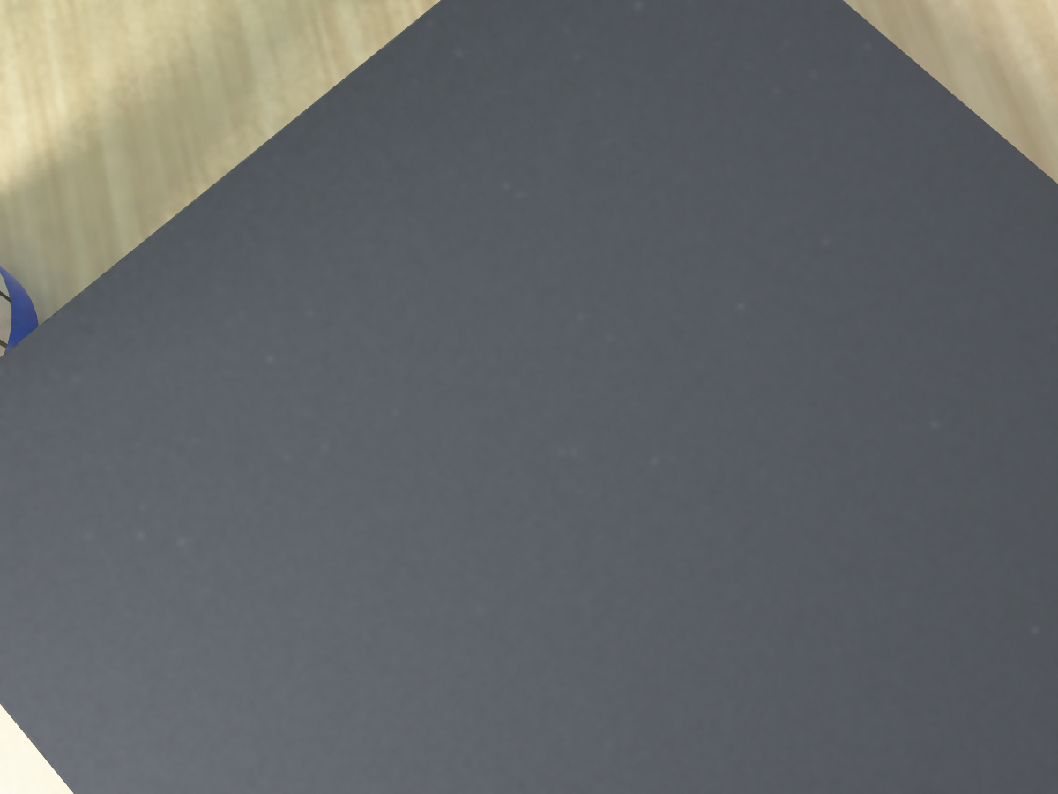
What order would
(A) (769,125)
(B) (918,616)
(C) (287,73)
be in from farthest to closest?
(C) (287,73) > (A) (769,125) > (B) (918,616)

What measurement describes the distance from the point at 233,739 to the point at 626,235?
4.60 inches

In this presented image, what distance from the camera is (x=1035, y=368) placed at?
199mm

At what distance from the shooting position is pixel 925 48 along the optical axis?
0.922ft

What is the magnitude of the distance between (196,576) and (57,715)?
32mm

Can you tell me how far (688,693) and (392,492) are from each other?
0.064m

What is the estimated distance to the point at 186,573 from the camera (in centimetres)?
18.5

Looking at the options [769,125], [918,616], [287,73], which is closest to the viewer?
[918,616]

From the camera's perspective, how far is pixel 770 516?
190 millimetres

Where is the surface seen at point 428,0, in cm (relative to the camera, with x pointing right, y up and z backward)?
(-2.7, 10.7, -28.1)

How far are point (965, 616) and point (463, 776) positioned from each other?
94 mm

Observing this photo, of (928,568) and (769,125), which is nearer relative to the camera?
(928,568)

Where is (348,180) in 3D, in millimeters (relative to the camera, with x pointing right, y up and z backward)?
(-36, 43, -205)

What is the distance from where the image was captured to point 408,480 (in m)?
0.190

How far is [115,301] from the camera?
19.7 cm

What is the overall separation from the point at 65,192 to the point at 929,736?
23.3cm

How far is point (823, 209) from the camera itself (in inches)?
8.11

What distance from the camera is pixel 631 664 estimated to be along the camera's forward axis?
18.3cm

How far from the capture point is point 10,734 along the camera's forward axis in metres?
0.231

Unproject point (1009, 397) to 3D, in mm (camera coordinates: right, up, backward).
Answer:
(91, 0, -197)

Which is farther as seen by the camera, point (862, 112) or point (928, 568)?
point (862, 112)

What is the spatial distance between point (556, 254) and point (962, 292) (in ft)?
0.261
